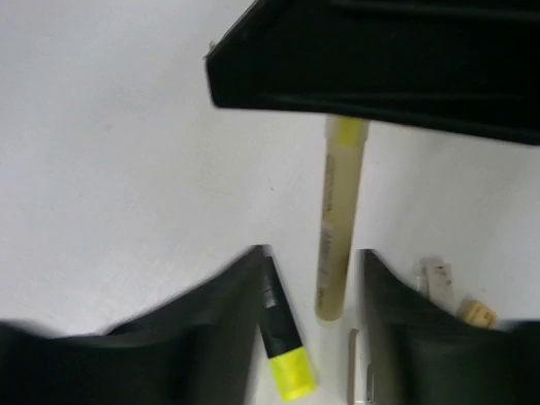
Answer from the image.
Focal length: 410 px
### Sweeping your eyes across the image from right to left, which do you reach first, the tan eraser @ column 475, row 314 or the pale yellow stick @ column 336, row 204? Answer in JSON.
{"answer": "the tan eraser"}

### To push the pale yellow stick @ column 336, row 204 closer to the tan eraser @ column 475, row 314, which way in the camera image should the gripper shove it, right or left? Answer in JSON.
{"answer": "right"}

